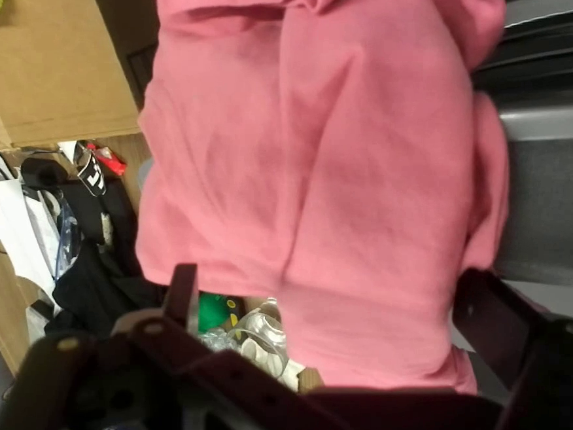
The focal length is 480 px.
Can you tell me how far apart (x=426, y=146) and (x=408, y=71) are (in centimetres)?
2.0

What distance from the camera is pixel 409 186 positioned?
0.136 metres

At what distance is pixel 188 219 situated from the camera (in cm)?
17.7

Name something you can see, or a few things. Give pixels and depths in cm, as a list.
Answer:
- pink shirt (326, 161): 14.1 cm

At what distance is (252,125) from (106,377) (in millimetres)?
88

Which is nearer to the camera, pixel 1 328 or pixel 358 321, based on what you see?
pixel 358 321

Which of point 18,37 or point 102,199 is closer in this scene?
point 18,37

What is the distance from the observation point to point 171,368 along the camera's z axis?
0.096 meters

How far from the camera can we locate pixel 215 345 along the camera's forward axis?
797 mm

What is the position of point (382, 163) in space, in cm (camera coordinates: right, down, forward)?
(2.6, -1.4, 13.6)

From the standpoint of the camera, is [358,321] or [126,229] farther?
[126,229]

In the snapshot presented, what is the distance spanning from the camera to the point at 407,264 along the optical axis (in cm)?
14.4

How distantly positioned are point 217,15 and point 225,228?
8.7 centimetres

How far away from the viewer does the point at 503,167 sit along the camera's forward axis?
0.131 meters

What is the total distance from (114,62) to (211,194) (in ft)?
0.557

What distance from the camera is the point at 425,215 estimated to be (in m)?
0.137

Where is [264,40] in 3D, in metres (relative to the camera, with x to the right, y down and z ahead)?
(-0.008, -0.064, 0.175)

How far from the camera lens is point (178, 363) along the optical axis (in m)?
0.098
